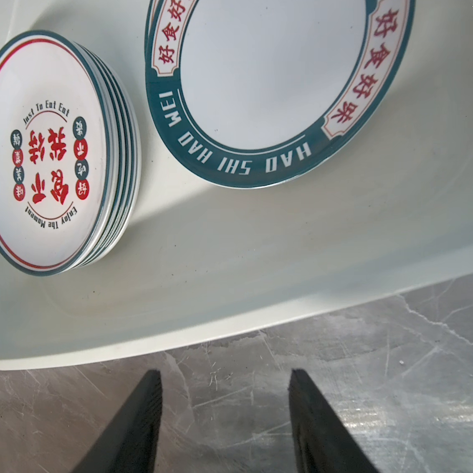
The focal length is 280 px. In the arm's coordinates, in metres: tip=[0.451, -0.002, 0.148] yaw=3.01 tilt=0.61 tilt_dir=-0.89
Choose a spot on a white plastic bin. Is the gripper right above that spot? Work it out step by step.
White plastic bin: at (226, 255)
Going straight down, the gripper lands at: (260, 334)
Offset right in the picture ≈ -0.059 m
Offset up in the picture ≈ 0.016 m
Picture right, in the arm's axes = (cos(yaw), sin(yaw)) = (cos(3.01), sin(3.01)) = (-0.991, 0.131)
Picture up, in the arm's axes = (-sin(yaw), cos(yaw)) = (-0.131, -0.991)
Move = offset right × picture right + offset up × picture up = -0.059 × (-0.991, 0.131) + 0.016 × (-0.131, -0.991) = (0.056, -0.024) m
Target = tip + move = (0.451, -0.002) + (0.056, -0.024) = (0.507, -0.026) m
Length of the move = √(0.056² + (-0.024)²) = 0.061 m
Lined up (within 0.02 m)? 0.061 ≥ 0.02, so no
